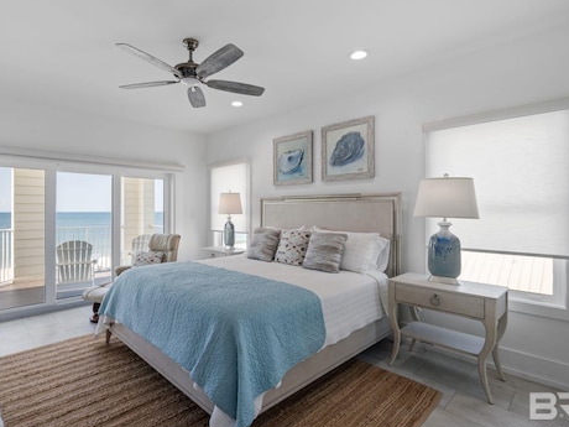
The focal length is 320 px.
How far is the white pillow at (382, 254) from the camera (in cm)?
312.3
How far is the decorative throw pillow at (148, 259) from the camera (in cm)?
410.9
